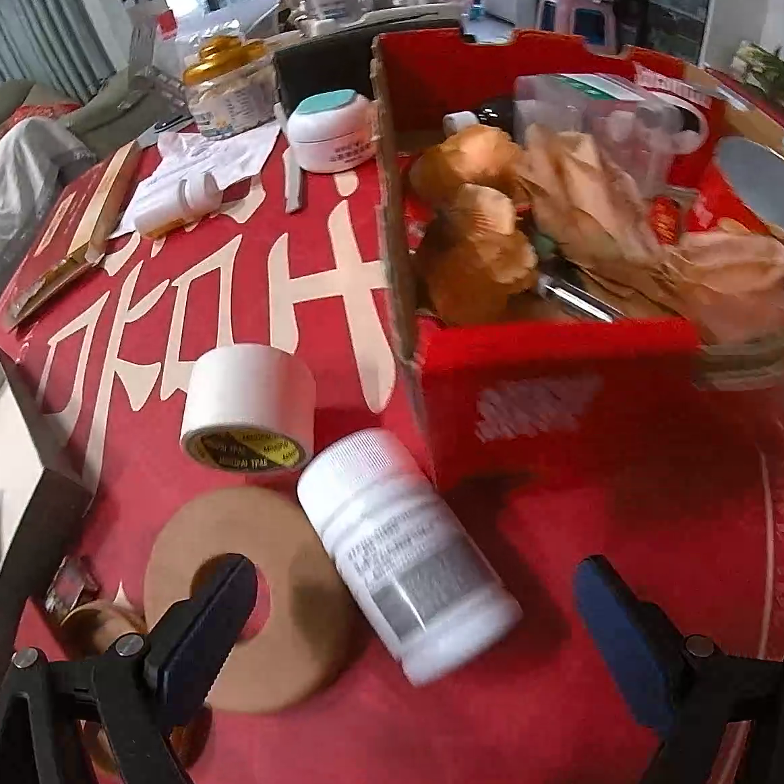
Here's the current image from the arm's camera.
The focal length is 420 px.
Image question: is the white pill bottle up or down from the tape roll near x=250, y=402?
down
Direction check: does moving the tape roll to the white pill bottle mean going left or right in the image?
right
Is the white pill bottle broader than 2cm? Reply YES or NO.
YES
